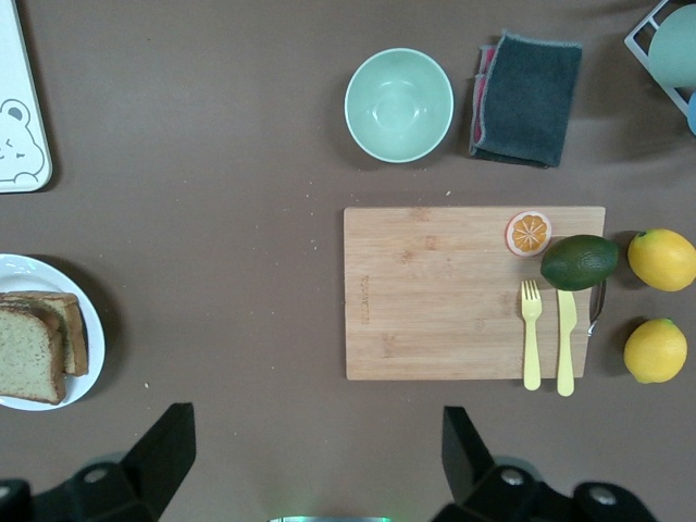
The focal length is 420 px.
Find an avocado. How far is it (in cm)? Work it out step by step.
Pixel: (579, 261)
Edge pixels: (579, 235), (579, 289)
Size in the image = 289 − 235 = 54 px
True size ≈ 6.4 cm
Depth = focal length × true size ÷ size in the image = 420 × 6.4 ÷ 54 = 49.8 cm
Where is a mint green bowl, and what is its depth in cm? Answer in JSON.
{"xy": [399, 98], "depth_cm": 49.7}
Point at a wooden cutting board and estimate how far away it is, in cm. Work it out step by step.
Pixel: (433, 276)
Edge pixels: (474, 207), (474, 378)
Size in the image = 378 − 207 = 171 px
True size ≈ 23.7 cm
Depth = focal length × true size ÷ size in the image = 420 × 23.7 ÷ 171 = 58.2 cm
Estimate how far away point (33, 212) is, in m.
0.552
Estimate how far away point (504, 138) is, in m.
0.485
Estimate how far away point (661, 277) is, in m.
0.510
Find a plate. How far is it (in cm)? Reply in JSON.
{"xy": [23, 272], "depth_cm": 54.7}
